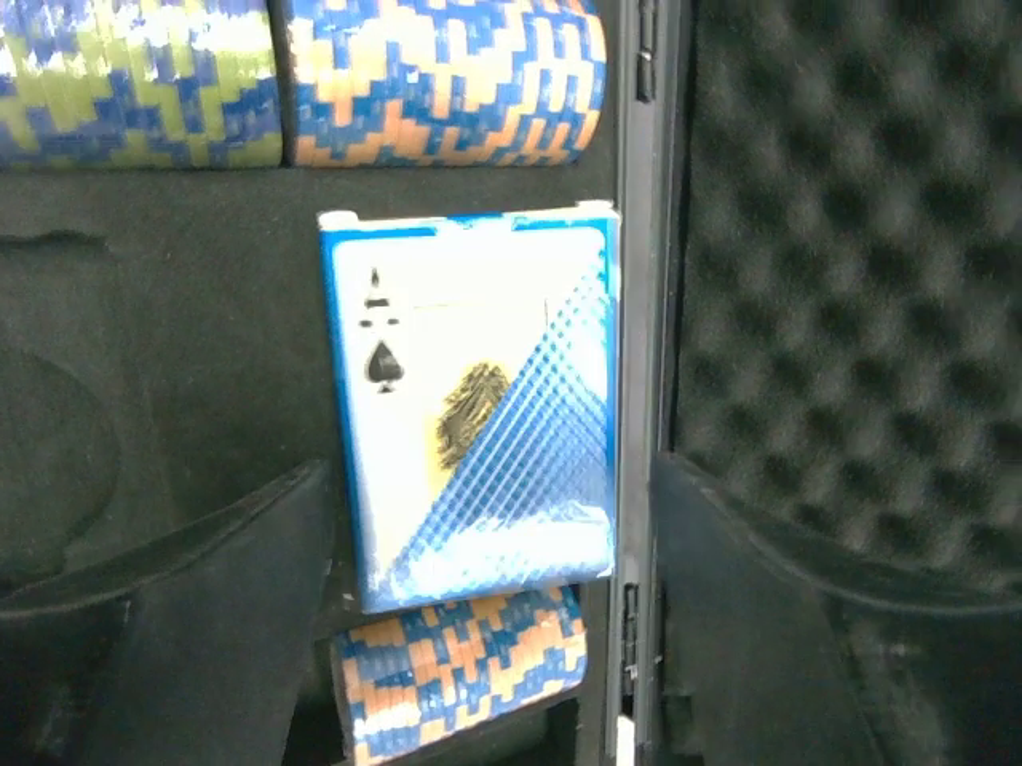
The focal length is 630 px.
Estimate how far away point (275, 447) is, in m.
0.144
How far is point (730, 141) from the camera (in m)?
0.172
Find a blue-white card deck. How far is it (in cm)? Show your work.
Location: (481, 417)
Endpoints: (468, 217), (482, 593)
Span in the image = sqrt((482 - 468)^2 + (593 - 217)^2) = 376 px
Actual span: about 9.5 cm
Depth = focal length * actual span / span in the image = 630 * 9.5 / 376 = 15.9 cm
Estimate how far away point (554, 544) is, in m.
0.168
